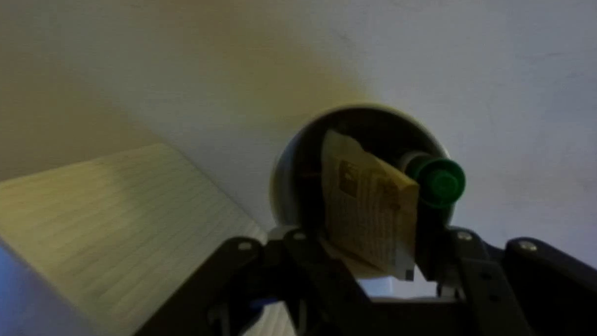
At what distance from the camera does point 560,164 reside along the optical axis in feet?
0.79

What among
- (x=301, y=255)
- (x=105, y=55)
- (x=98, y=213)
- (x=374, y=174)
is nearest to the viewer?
(x=301, y=255)

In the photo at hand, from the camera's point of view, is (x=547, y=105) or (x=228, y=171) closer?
(x=547, y=105)

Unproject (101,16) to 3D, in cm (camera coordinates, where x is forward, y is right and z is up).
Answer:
(27.3, -15.0, 11.5)

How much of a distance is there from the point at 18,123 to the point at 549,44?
0.41 m

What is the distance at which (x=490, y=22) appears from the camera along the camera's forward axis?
227 millimetres

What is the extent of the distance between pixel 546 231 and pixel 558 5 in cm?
14.7

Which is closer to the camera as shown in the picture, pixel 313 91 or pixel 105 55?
pixel 313 91

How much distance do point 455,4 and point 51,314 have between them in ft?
1.42

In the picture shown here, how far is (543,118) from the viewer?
0.771 ft

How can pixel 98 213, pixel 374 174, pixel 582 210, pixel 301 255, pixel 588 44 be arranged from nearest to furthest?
pixel 301 255, pixel 374 174, pixel 98 213, pixel 588 44, pixel 582 210

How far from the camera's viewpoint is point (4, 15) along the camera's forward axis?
0.946 ft

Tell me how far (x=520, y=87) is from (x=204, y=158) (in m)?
0.23

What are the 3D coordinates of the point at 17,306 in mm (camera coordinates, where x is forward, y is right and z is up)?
(317, -249, -123)

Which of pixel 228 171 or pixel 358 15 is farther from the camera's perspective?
pixel 228 171

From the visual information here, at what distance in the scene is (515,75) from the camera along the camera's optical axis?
0.759 feet

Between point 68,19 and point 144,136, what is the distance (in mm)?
106

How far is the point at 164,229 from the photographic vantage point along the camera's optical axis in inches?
7.65

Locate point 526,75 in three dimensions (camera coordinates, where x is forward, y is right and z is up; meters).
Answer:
(0.230, 0.144, 0.059)

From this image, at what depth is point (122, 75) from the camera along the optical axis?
281 mm

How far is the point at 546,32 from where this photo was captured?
0.731 ft

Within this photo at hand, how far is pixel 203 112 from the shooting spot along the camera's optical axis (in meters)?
0.28

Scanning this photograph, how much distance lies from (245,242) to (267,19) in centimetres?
18.4
